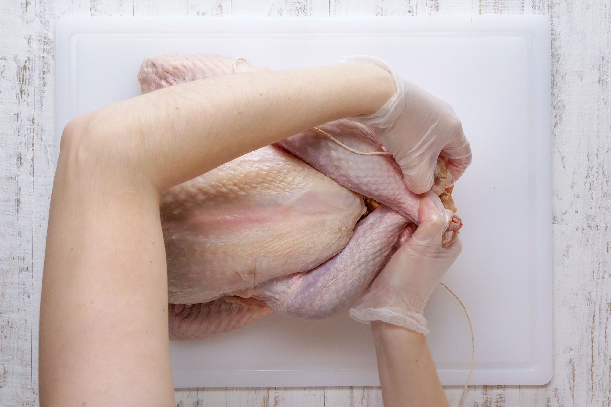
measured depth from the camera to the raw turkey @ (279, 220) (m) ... 0.498
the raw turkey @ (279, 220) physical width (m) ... 0.242
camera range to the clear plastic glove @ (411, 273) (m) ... 0.546
